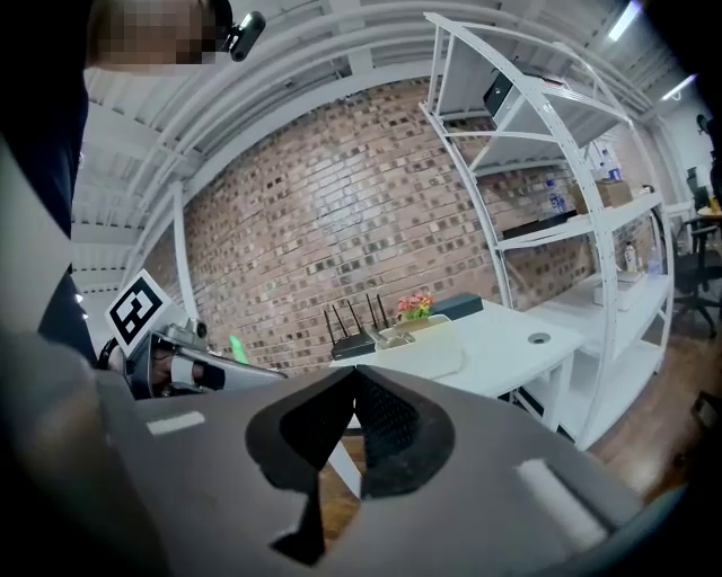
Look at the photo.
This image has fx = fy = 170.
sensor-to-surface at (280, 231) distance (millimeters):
991
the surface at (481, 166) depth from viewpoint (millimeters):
665
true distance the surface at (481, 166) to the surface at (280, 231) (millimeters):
1207
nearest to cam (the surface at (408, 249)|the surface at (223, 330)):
surface at (408, 249)
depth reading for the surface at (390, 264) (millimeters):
878
